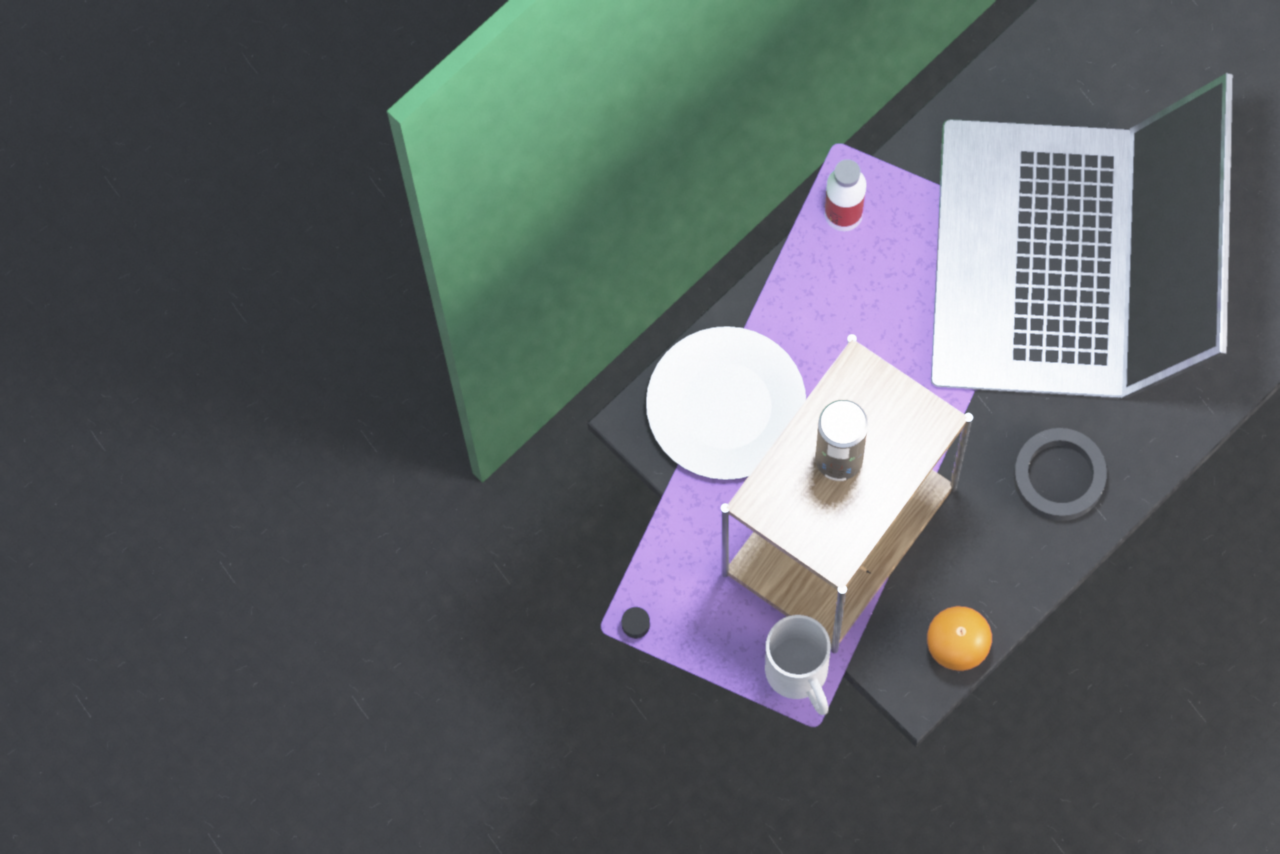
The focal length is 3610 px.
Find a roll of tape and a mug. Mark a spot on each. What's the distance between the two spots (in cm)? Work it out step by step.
Roll of tape: at (1075, 444), depth: about 418.5 cm
Mug: at (798, 659), depth: about 413.5 cm
Gap across the image: about 40.6 cm
Depth gap = 418.5 - 413.5 = 5.0 cm
Straight-line distance = sqrt(gap across the image^2 + depth gap^2) = sqrt(40.6^2 + 5.0^2) = 40.9 cm
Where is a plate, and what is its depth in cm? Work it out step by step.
Pixel: (723, 400)
Opposite edges: (673, 459), (765, 337)
Apparent span = sqrt((765 - 673)^2 + (459 - 337)^2) = 153 px
Real span: about 18.3 cm
Depth = focal length * real span / apparent span = 3610 * 18.3 / 153 = 431.8 cm
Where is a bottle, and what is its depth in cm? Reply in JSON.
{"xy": [845, 196], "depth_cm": 419.0}
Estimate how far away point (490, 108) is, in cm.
395.7
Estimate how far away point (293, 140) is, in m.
5.23
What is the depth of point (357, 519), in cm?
506.1
